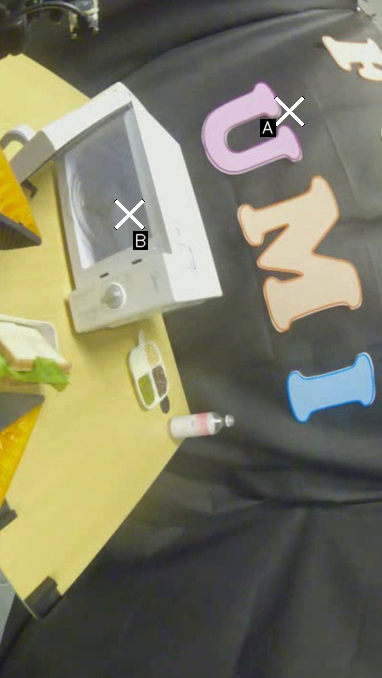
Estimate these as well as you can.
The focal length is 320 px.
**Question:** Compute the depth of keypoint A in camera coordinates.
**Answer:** 668 millimeters

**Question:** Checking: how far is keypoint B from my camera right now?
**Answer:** 718 millimeters

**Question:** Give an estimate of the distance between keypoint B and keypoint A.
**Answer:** 622 millimeters

